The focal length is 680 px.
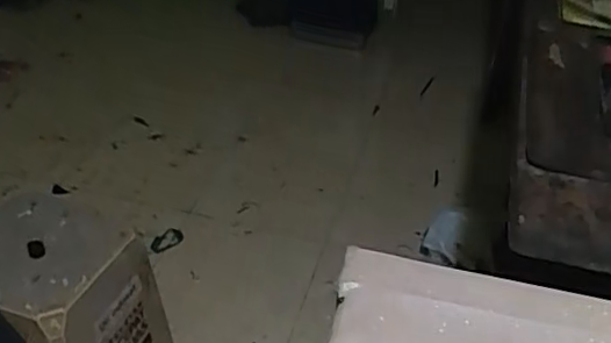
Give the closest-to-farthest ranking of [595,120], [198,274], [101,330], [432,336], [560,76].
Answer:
[432,336]
[595,120]
[560,76]
[101,330]
[198,274]

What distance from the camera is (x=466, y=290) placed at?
29.71 inches

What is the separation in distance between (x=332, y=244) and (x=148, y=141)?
853 millimetres

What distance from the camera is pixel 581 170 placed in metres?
1.02

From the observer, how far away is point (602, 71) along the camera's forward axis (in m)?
1.18

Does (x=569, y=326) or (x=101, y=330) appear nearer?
(x=569, y=326)

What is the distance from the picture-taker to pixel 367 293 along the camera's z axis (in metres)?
0.76

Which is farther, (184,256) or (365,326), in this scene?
(184,256)

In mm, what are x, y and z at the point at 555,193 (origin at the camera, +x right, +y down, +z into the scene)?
(347, 31, 923)

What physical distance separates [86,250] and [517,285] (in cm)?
86.7

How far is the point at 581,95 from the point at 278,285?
102.6cm

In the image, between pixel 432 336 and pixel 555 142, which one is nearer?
pixel 432 336

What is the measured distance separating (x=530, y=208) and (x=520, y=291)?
18.3 cm

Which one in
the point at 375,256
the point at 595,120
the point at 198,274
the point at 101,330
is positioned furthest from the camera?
the point at 198,274

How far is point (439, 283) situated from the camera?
2.510 ft

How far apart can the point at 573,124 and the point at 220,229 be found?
1155 mm

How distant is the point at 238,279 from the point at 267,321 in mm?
165

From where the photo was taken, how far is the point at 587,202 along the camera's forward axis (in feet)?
2.94

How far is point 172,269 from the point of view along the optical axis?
1.83 meters

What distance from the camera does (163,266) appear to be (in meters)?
1.83

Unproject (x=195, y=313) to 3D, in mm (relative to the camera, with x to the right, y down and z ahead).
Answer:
(-272, 353, 1731)

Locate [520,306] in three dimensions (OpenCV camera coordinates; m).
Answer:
(0.240, 0.150, 0.744)

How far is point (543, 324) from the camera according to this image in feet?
2.38
